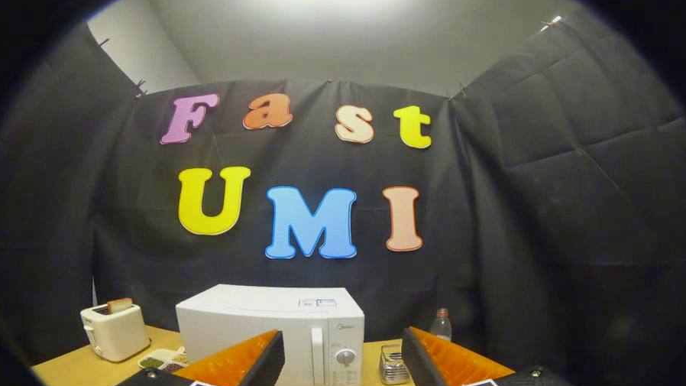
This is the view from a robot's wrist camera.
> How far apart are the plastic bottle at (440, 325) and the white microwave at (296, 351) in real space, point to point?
33.5 cm.
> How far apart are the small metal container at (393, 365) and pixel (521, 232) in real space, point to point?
59.5 cm.
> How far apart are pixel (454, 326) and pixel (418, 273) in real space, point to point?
30.4 cm.
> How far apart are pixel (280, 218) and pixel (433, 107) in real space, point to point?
103.0 cm.
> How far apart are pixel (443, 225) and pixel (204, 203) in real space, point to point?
97.8 cm.
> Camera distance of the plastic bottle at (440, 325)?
47.2 cm.
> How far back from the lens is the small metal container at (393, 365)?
42.2 cm.
